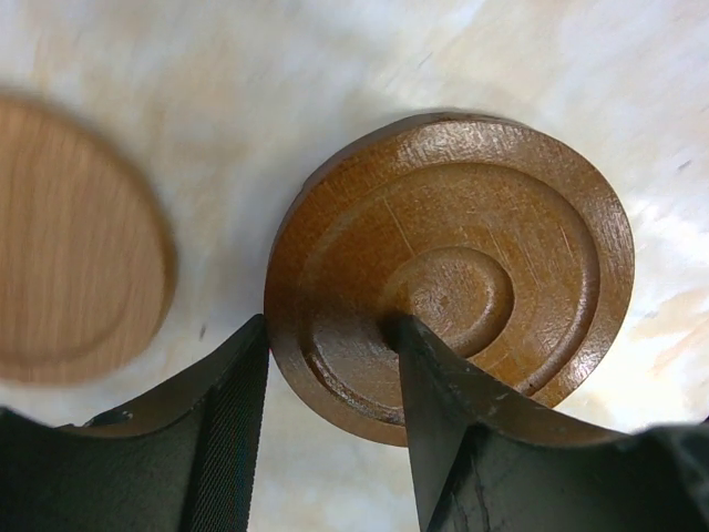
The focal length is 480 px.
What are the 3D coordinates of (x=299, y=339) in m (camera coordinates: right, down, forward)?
(-0.016, 0.022, 0.140)

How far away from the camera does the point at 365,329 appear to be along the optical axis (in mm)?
141

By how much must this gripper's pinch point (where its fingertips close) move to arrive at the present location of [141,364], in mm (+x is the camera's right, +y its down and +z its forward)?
(-64, 13, 5)

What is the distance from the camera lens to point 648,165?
0.14 m

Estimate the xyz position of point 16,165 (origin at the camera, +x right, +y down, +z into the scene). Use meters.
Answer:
(-0.087, -0.026, 0.118)

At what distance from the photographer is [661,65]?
12.7cm

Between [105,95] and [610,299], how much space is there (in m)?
0.15

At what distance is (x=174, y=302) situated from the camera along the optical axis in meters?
0.14

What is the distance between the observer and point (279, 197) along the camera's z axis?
13.4cm

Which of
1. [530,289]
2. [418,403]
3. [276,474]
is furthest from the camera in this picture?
[276,474]

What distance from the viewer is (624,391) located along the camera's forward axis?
0.18 metres

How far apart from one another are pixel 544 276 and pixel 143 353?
0.12 m

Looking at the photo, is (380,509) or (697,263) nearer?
(697,263)

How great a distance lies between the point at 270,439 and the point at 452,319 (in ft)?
0.27

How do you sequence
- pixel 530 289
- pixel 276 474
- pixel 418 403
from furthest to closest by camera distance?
pixel 276 474, pixel 530 289, pixel 418 403

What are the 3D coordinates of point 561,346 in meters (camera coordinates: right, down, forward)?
(0.062, 0.024, 0.146)

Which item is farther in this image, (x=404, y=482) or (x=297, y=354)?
(x=404, y=482)

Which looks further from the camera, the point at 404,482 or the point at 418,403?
the point at 404,482

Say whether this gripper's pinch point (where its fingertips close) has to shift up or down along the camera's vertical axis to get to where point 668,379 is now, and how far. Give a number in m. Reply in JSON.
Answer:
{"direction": "down", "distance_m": 0.021}

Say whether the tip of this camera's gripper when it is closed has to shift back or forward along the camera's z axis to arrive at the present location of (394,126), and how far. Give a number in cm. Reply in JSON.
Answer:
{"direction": "back", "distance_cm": 2.5}

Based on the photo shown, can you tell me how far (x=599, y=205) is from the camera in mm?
129

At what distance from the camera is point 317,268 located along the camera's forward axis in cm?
13.2

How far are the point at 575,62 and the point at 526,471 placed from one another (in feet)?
0.36

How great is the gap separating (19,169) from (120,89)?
0.03 metres

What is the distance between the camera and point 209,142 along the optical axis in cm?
12.6

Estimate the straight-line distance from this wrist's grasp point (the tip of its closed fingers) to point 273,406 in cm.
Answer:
4.0

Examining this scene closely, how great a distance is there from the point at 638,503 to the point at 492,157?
96 millimetres
